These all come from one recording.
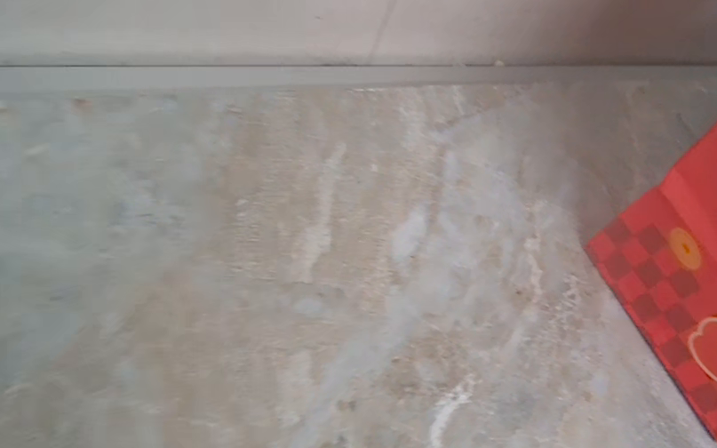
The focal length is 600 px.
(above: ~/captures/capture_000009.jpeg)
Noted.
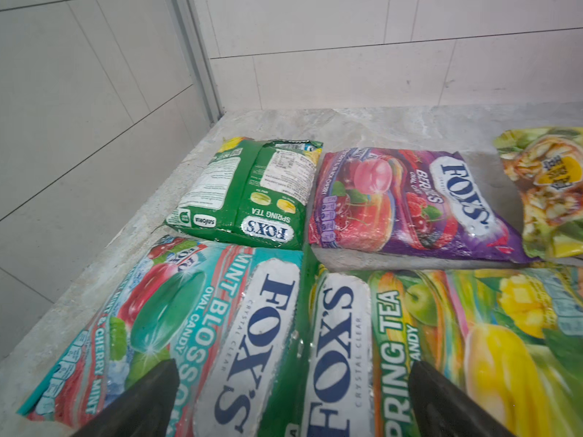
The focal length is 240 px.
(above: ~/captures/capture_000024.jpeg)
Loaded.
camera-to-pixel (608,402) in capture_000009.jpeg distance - 27.0 centimetres
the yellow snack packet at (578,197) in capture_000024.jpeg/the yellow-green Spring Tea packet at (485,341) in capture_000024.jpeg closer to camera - The yellow-green Spring Tea packet
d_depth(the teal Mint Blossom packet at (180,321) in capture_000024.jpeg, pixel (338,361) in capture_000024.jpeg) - 2.4 centimetres
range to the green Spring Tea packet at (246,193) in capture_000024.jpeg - 22.3 centimetres
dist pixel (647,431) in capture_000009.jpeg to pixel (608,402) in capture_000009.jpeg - 2.2 centimetres
